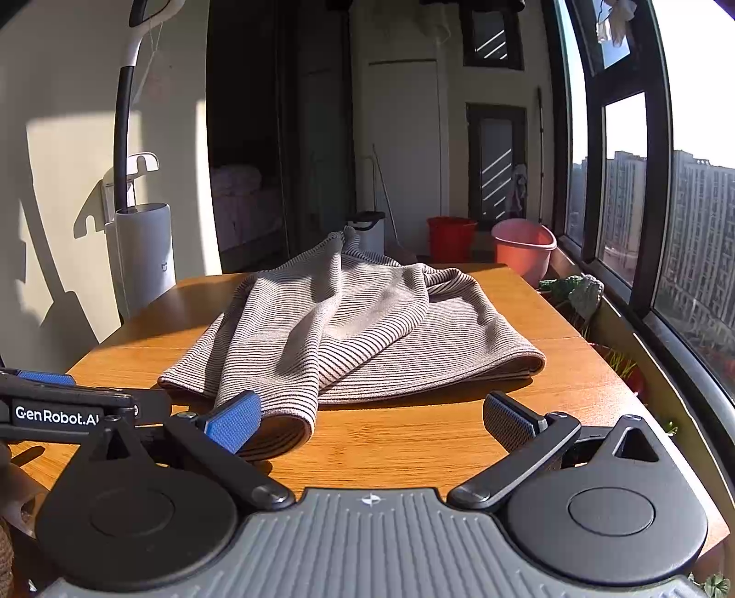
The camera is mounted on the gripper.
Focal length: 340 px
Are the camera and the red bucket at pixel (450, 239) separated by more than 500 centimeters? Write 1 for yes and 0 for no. 0
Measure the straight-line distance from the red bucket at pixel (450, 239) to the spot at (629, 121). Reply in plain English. Roughly 140 centimeters.
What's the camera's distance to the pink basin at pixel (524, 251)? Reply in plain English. 182 centimeters.
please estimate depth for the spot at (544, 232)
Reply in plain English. I'd say 206 centimeters.
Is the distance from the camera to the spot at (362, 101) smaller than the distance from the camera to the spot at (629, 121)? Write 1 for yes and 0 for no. 0
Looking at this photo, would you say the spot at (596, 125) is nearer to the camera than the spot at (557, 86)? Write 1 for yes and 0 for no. 1
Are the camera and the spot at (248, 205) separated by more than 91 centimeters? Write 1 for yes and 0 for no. 1
